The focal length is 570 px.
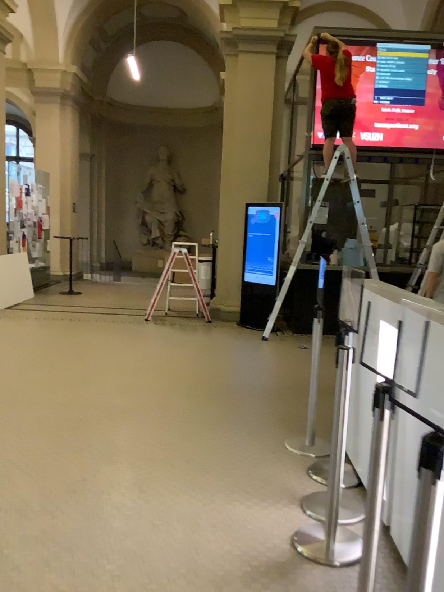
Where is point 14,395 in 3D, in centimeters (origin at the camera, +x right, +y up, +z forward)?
(-169, -81, 463)

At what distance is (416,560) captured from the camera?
149cm

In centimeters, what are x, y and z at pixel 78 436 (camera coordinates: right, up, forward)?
(-97, -96, 387)

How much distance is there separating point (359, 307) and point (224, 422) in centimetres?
161

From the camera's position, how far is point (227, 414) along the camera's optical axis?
4.46 metres

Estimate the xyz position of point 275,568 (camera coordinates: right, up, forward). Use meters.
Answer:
(0.24, -1.20, 2.49)

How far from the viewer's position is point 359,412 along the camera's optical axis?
11.4 ft

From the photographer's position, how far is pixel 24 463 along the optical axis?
342 centimetres

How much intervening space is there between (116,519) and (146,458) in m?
0.76

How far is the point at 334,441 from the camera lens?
354 cm

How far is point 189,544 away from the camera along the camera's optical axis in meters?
2.64

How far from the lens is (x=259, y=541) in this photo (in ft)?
8.84

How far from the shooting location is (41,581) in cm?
232

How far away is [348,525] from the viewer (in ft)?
9.52

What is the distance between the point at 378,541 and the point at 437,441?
4.58 feet
